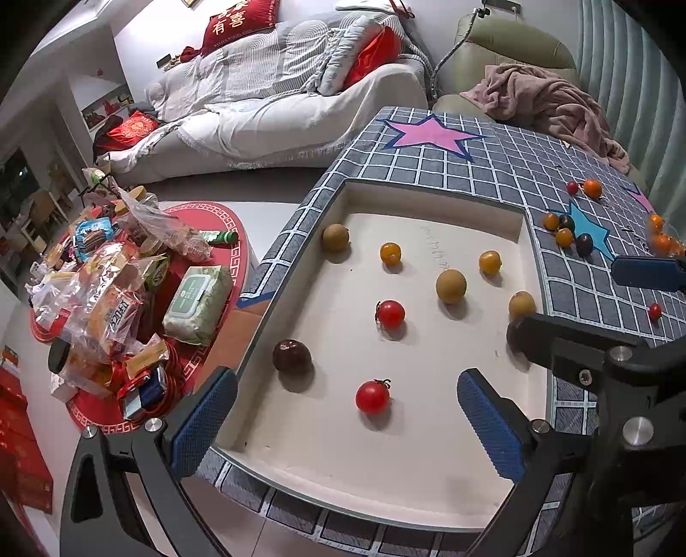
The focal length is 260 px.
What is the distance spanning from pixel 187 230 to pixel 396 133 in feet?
1.643

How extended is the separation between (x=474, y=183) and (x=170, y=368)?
0.554 m

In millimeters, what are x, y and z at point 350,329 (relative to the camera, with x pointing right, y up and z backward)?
(4, -28, -206)

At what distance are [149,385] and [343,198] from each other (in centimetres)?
41.2

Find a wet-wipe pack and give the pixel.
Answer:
(199, 302)

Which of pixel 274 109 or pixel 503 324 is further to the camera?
pixel 274 109

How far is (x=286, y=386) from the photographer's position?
18.4 cm

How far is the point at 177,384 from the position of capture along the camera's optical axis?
1.188ft

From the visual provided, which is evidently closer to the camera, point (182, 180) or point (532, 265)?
point (532, 265)

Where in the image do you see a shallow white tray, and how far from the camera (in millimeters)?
(428, 205), 266 millimeters

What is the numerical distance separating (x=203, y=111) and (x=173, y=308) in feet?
5.351

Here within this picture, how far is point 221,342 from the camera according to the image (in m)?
0.210

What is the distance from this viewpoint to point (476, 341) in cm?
18.8

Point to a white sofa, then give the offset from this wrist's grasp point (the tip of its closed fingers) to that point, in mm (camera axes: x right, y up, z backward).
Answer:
(274, 112), offset (-319, 845, -819)

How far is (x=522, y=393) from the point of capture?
15.8 cm

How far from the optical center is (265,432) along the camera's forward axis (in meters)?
0.165

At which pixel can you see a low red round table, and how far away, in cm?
(206, 223), 65.1 cm

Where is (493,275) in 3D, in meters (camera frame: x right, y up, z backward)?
(0.139, 0.017, -0.222)

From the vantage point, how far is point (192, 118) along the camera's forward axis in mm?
1184

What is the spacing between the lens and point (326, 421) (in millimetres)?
167

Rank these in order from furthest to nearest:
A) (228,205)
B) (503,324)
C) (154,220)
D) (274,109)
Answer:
1. (228,205)
2. (274,109)
3. (154,220)
4. (503,324)
